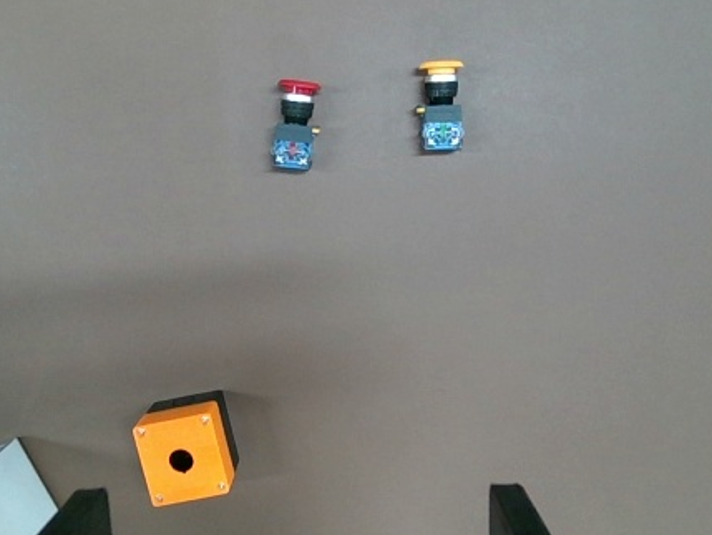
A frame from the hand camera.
the spot at x=412, y=451 further than 30 centimetres from cam
Answer yes or no.
Yes
distance the spot at x=204, y=364 and the spot at x=193, y=85
In centimetres, please. Digits only.
26.1
Please determine how far apart the spot at x=412, y=451 and the spot at x=52, y=68 are. In centimetres, please. Digits only.
49.3
